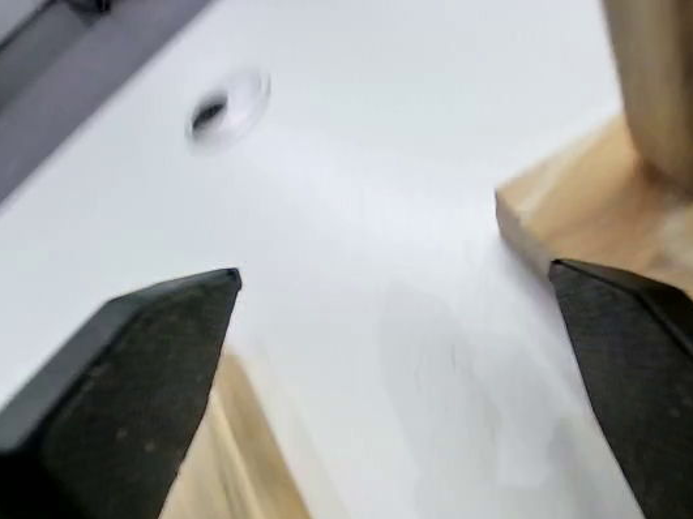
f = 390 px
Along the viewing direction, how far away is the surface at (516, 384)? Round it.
~13 cm.
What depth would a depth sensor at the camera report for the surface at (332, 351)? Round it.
~16 cm.
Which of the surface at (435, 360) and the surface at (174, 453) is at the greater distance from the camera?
The surface at (435, 360).
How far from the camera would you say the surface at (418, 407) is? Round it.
~14 cm.
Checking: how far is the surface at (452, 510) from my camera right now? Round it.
~12 cm.
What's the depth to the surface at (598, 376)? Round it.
~8 cm.
